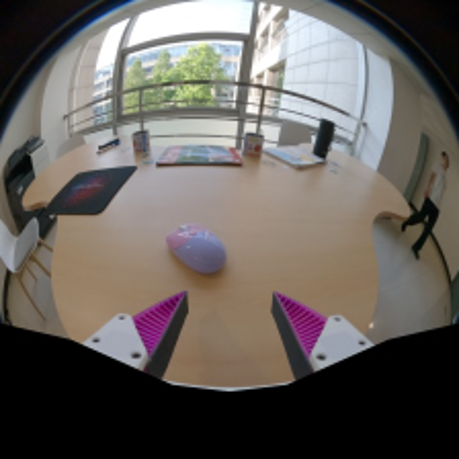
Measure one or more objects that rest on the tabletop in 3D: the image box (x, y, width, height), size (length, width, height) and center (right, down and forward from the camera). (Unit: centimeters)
1. purple computer mouse: [166, 223, 59, 52]; [9.0, 5.3, 3.8]; [-4.8, 2.9, 25.5] cm

